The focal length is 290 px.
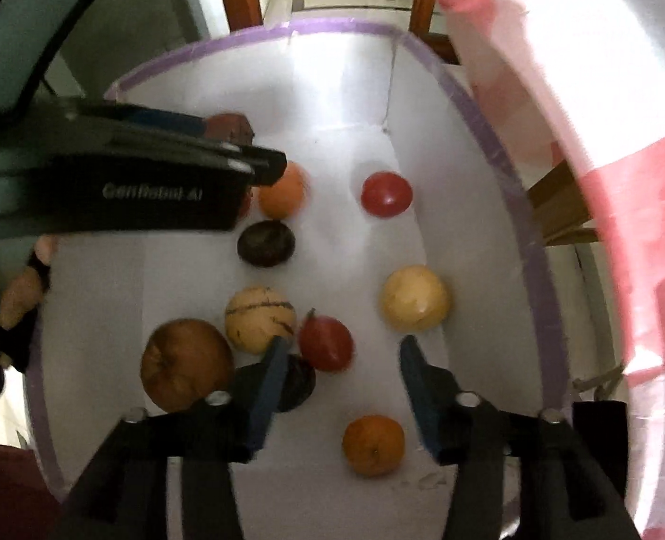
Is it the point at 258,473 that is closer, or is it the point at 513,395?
the point at 513,395

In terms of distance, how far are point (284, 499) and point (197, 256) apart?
18.8 centimetres

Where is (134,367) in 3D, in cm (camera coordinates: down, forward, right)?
(7.5, 17.9, -15.5)

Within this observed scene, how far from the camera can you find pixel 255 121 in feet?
0.790

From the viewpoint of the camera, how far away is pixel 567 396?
0.071 meters

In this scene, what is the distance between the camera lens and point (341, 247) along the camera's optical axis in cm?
21.6

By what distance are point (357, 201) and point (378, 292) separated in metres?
0.076

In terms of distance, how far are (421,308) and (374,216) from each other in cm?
9.0

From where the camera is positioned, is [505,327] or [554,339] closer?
[554,339]

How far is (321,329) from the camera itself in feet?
0.562

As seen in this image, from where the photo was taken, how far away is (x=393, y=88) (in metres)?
0.208

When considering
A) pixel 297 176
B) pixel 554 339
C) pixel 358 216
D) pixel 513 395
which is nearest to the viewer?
pixel 554 339

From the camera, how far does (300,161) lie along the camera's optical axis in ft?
0.805

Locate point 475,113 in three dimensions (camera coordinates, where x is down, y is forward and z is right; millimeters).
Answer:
(-80, 120, 72)

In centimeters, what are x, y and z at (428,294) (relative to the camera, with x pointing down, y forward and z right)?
(1.4, 16.4, 5.6)

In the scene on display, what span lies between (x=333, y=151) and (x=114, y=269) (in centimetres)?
21.1

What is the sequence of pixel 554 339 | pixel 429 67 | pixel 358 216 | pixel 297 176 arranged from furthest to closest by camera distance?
pixel 358 216, pixel 297 176, pixel 429 67, pixel 554 339

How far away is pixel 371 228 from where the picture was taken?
0.721ft

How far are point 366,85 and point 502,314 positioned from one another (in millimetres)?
212

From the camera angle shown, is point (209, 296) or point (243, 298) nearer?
point (243, 298)

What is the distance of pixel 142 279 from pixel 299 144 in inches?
7.31

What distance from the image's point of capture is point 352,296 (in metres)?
0.203

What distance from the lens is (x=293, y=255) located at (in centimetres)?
21.4
